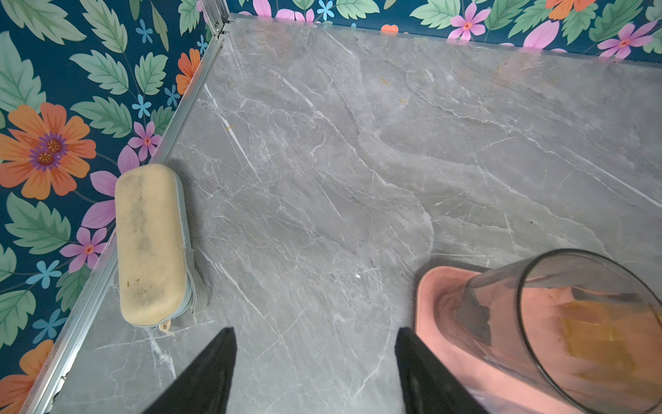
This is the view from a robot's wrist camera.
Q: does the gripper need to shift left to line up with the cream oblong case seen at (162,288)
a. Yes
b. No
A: a
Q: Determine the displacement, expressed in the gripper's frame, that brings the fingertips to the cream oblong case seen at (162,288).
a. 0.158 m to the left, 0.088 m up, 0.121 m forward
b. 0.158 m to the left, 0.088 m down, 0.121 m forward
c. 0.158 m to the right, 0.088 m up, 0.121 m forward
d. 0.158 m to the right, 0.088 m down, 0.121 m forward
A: b
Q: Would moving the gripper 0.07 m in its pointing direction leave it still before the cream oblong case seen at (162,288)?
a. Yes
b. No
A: a
